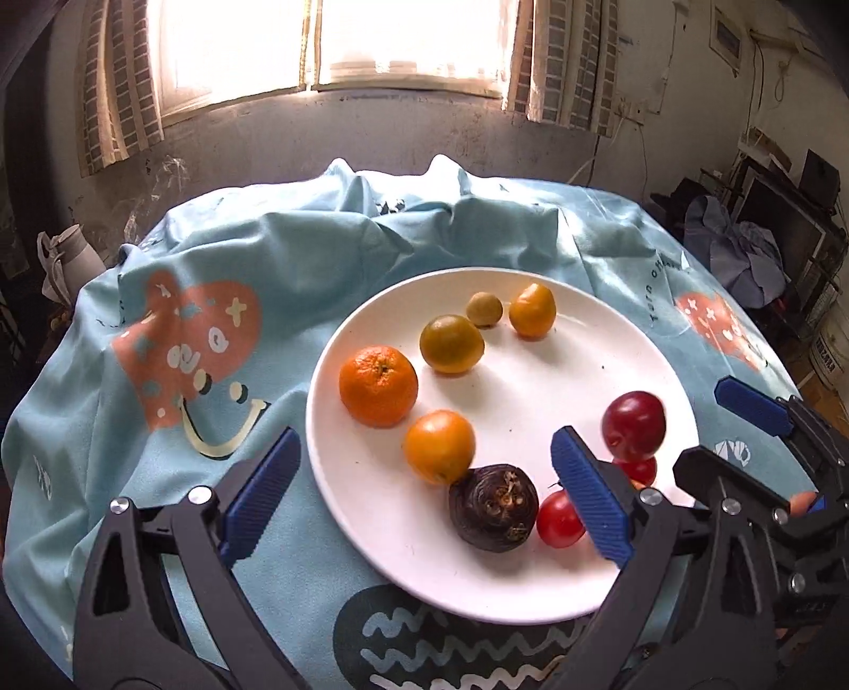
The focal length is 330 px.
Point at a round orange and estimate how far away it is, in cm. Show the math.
Pixel: (378, 381)
Edge pixels: (354, 354), (403, 418)
Span in the image = √((403 − 354)² + (418 − 354)²) = 81 px
Real span ≈ 4.5 cm
Distance = focal length × real span ÷ span in the image = 330 × 4.5 ÷ 81 = 18.3 cm
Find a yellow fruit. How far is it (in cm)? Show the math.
Pixel: (449, 341)
Edge pixels: (429, 322), (472, 366)
Span in the image = √((472 − 429)² + (366 − 322)²) = 62 px
Real span ≈ 3.9 cm
Distance = focal length × real span ÷ span in the image = 330 × 3.9 ÷ 62 = 20.8 cm
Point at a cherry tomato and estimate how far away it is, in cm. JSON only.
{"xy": [635, 420], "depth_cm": 13.5}
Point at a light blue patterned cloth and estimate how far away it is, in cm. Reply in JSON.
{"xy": [213, 319], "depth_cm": 19.6}
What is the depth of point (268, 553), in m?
0.130
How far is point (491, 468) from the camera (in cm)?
15.0
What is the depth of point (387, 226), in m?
0.275
